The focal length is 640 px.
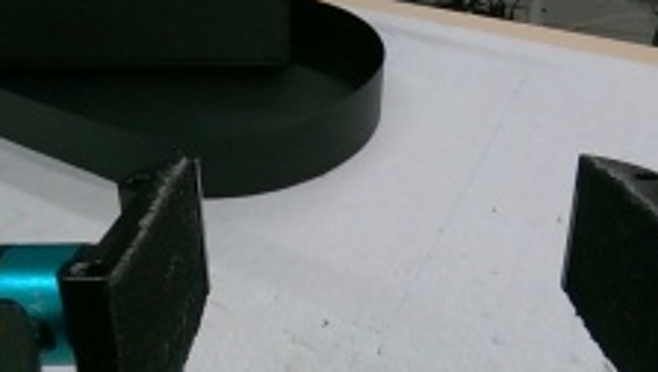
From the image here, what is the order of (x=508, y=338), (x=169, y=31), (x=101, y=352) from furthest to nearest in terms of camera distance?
(x=169, y=31) → (x=508, y=338) → (x=101, y=352)

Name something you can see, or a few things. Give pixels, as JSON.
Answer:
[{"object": "tray", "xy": [302, 107]}]

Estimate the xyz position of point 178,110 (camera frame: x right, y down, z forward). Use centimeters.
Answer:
(-7.5, -3.7, 32.5)

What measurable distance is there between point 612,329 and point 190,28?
0.958 feet

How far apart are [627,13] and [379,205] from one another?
211.5 cm

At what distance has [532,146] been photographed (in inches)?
11.77

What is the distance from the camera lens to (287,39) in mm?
344

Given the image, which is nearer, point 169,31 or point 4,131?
point 4,131

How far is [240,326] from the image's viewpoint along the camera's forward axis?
209 mm

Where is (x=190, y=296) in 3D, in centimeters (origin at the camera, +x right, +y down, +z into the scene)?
(-2.2, 1.8, 10.2)

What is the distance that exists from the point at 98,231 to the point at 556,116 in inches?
8.69

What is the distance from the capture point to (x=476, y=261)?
234 mm

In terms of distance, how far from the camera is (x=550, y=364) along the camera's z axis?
0.639 ft

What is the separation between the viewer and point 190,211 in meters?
0.105

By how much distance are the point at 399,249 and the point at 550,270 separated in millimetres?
55

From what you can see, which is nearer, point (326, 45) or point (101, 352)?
point (101, 352)

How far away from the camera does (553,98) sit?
0.336 m

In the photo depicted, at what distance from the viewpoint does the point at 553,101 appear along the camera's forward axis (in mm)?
332
